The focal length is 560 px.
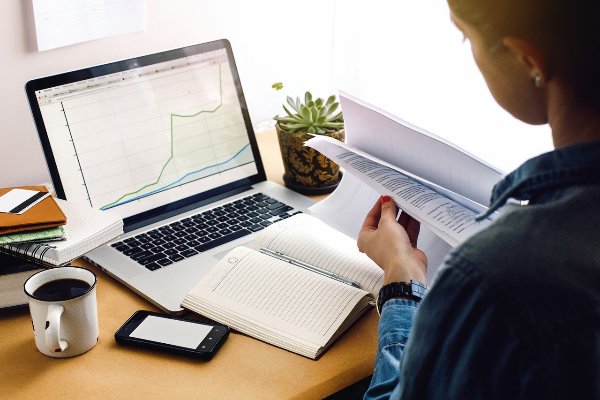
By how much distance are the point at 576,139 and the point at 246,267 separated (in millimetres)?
515

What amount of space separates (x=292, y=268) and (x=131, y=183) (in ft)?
1.25

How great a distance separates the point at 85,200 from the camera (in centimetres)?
98

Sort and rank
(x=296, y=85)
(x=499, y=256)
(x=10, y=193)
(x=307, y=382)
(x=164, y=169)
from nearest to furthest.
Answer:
(x=499, y=256) → (x=307, y=382) → (x=10, y=193) → (x=164, y=169) → (x=296, y=85)

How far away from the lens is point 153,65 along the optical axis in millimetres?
1065

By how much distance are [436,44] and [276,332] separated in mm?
748

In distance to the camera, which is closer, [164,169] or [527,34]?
[527,34]

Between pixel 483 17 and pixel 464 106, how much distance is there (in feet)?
2.63

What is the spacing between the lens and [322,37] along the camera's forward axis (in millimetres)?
1571

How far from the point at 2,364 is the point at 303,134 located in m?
0.65

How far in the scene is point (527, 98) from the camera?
0.45 meters

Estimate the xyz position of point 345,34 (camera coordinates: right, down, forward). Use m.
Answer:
(0.12, -0.43, 1.46)

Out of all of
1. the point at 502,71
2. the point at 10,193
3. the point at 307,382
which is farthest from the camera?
the point at 10,193

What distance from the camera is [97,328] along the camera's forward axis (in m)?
0.73

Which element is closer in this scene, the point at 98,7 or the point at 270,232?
the point at 270,232

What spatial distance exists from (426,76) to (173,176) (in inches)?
23.1

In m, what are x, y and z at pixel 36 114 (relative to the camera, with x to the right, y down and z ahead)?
(-0.44, -0.14, 0.93)

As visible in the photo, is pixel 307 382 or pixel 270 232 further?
pixel 270 232

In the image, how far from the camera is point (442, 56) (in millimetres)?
1187

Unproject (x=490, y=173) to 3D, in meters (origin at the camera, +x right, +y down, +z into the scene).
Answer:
(0.24, -0.03, 0.71)

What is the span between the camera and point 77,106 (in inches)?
38.5

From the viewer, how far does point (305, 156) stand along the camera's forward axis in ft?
3.70

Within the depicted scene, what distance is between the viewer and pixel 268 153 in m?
1.37
